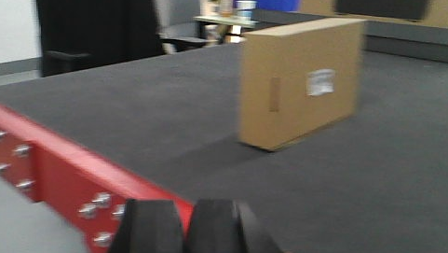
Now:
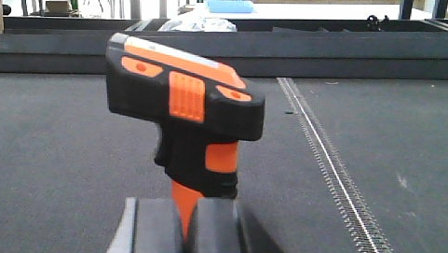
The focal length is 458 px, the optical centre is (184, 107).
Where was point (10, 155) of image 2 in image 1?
[183, 110]
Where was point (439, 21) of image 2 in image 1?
out of view
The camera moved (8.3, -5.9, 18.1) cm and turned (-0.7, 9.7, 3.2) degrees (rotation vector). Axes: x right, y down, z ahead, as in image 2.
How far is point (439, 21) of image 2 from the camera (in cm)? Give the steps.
In image 1: out of view, so can't triangulate
Depth by eye: about 169.4 cm
